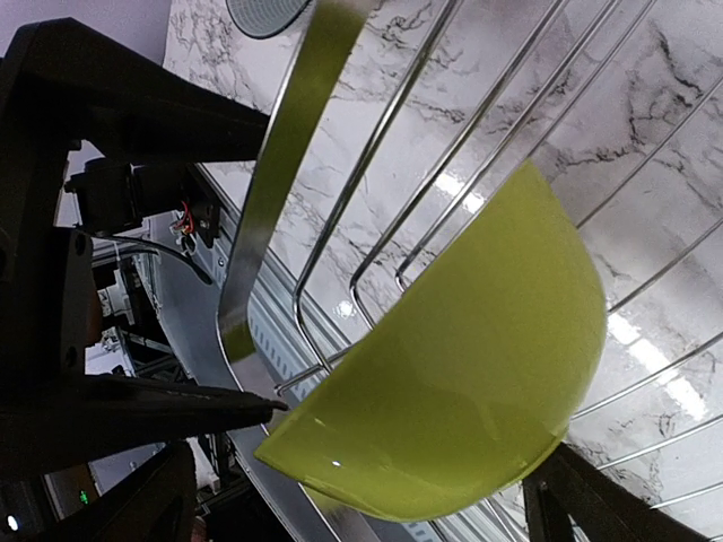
Give the depth of the spot at pixel (647, 80) relative to the camera. -> about 4.0 in
Distance, the spot at pixel (526, 274) to the spot at pixel (508, 457)? -> about 1.4 in
Which is farther from the spot the photo was taken from, the spot at pixel (385, 31) or the spot at pixel (86, 410)? -> the spot at pixel (385, 31)
distance camera the spot at pixel (488, 448) -> about 2.5 in
I need the actual distance from the spot at pixel (488, 448) to the spot at pixel (385, 31), not the on-screen one. -> about 7.8 in
What depth would a depth sensor at the camera report for the spot at pixel (606, 460)? -> about 5.8 in
From this vantage point, how far off is the spot at pixel (526, 274)? -> about 2.5 in
What is the distance between the camera and the spot at pixel (508, 457)? -> about 2.5 in
